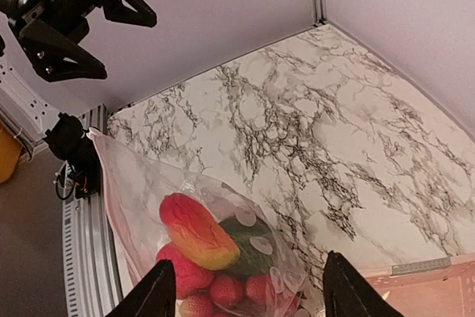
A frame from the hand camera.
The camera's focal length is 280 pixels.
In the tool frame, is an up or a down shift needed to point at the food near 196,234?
down
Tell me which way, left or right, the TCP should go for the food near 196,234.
left
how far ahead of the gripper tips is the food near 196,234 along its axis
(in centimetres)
about 11.9cm
